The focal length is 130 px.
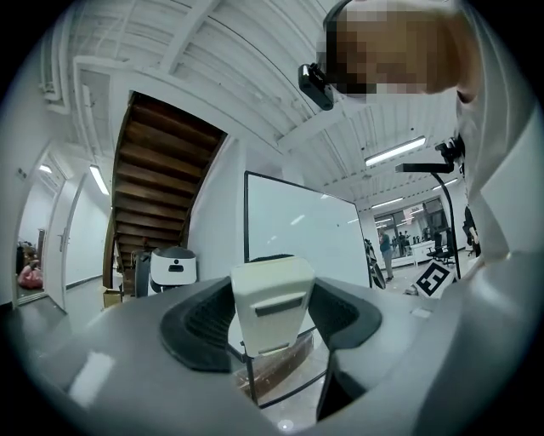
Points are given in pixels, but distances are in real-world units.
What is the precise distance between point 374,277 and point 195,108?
126.03 inches

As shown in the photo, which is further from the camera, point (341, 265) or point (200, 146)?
point (200, 146)

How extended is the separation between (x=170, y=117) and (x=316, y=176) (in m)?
2.809

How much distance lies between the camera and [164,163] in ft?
4.309

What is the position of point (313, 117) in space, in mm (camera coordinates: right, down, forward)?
(552, -1304, 1399)

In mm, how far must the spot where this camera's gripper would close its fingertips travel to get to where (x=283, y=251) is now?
553

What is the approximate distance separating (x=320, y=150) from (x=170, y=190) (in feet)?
8.396

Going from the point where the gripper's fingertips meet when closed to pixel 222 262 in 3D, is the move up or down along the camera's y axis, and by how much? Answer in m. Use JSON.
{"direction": "down", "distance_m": 0.406}

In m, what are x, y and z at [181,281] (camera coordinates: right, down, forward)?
(-0.994, 0.723, 1.167)

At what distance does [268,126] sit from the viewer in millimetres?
1565

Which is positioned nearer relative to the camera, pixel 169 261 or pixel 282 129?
pixel 169 261

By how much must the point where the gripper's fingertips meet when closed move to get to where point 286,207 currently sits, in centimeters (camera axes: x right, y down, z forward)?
(8.4, -10.6, 63.6)

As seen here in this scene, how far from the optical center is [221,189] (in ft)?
4.970

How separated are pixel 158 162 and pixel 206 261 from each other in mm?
1425

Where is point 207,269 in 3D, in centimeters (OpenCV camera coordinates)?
(-77.3, 65.0, 141.3)

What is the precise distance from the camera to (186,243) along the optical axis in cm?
230.6

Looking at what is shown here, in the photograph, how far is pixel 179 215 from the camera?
1.922m

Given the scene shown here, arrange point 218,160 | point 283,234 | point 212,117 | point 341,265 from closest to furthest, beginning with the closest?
1. point 283,234
2. point 341,265
3. point 212,117
4. point 218,160

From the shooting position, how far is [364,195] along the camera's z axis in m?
3.757

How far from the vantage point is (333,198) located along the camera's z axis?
3.413 ft

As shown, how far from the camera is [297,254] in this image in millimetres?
685

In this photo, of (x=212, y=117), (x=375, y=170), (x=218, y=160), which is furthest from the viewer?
(x=375, y=170)

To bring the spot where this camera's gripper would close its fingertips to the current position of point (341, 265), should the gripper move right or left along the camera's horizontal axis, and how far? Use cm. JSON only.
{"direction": "right", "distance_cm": 50.6}

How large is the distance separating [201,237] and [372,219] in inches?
240.07

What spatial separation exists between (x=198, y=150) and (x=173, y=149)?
1.063 feet

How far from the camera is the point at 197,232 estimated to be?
1.914 metres
